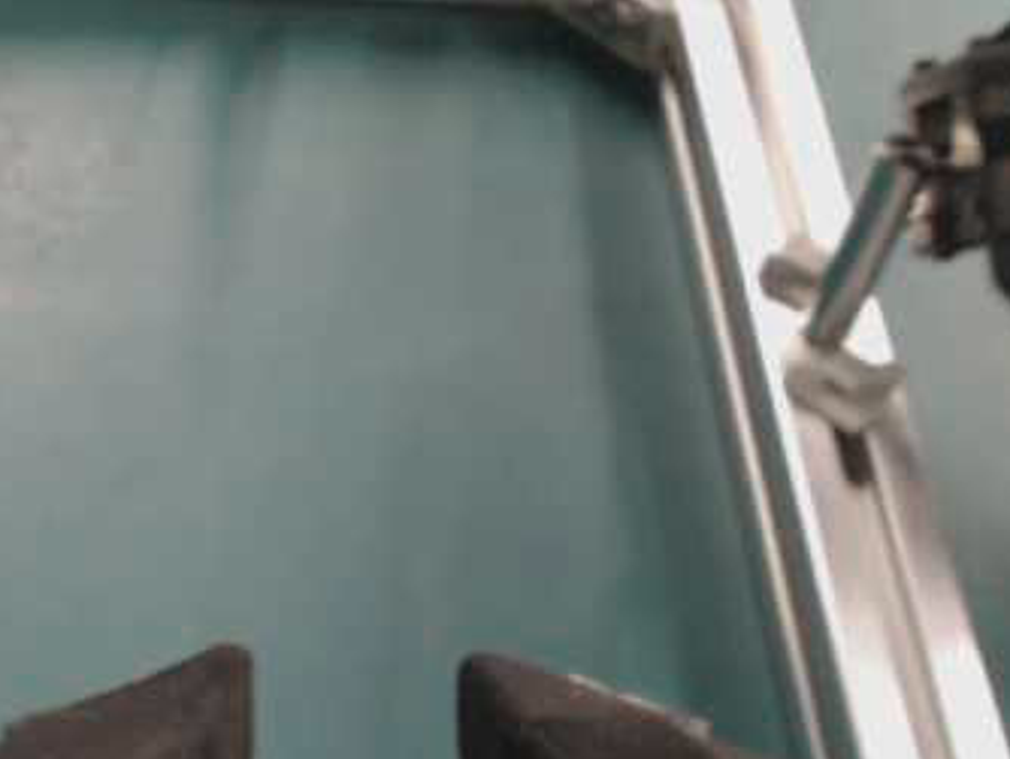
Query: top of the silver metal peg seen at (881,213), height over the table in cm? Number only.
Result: 7.8
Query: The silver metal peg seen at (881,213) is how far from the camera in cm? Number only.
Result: 38.8
